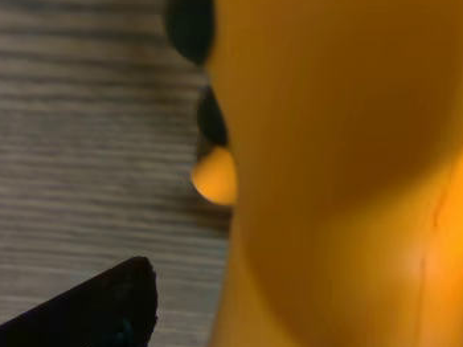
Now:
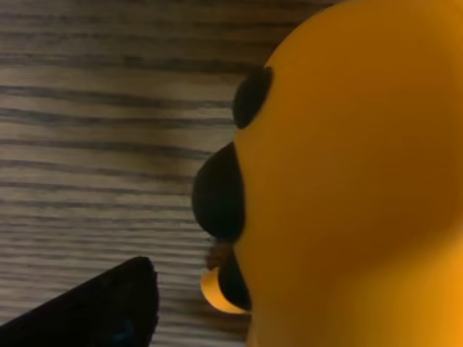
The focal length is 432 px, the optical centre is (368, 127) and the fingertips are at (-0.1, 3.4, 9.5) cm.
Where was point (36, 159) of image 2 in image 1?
[20, 49]
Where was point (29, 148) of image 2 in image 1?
[12, 38]
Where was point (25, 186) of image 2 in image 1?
[11, 78]
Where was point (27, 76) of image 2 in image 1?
out of view
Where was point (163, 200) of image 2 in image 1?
[152, 93]
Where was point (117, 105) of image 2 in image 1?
out of view
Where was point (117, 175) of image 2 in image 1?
[104, 67]
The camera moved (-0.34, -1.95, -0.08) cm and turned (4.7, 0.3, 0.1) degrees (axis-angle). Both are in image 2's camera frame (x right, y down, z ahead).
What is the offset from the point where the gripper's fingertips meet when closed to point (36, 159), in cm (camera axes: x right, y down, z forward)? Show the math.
Match in image 1: (20, 49)
Lens distortion: small
With the camera's turn undone = (20, 49) rotated by (-4.7, -0.3, -0.1) degrees = (20, 85)
Parallax in y = 85 - 159 = -74 px
Pixels from centre = 85 - 127 = -42 px
Depth = (focal length * move down - pixels from centre * move ahead) / parallax = (432 * (-1.95) - (-42) * (-0.08)) / (-74) = (-842.4 - 3.36) / (-74) = -845.76 / (-74) = 11.4 cm
Right of the camera = (x - centre x) * depth / focal length = (36 - 368) * 11.4 / 432 = -8.8 cm
Down from the camera = (y - centre y) * depth / focal length = (159 - 127) * 11.4 / 432 = 0.8 cm
From the fingertips = (right, down, depth) - fingertips = (-8.8, 0.8, 11.4) - (-0.1, 3.4, 9.5) = (-8.7, -2.6, 1.9) cm
If I closed now, would that point be between the fingertips? no
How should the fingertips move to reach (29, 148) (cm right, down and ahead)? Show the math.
Match in image 1: (12, 38)
Lens distortion: small
With the camera's turn undone = (12, 38) rotated by (-4.7, -0.3, -0.1) degrees = (13, 75)
Parallax in y = 75 - 148 = -73 px
Pixels from centre = 75 - 127 = -52 px
Depth = (focal length * move down - pixels from centre * move ahead) / parallax = (432 * (-1.95) - (-52) * (-0.08)) / (-73) = (-842.4 - 4.16) / (-73) = -846.56 / (-73) = 11.6 cm
Right of the camera = (x - centre x) * depth / focal length = (29 - 368) * 11.6 / 432 = -9.1 cm
Down from the camera = (y - centre y) * depth / focal length = (148 - 127) * 11.6 / 432 = 0.6 cm
From the fingertips = (right, down, depth) - fingertips = (-9.1, 0.6, 11.6) - (-0.1, 3.4, 9.5) = (-9.0, -2.8, 2.1) cm
If I closed now, would that point be between the fingertips? no
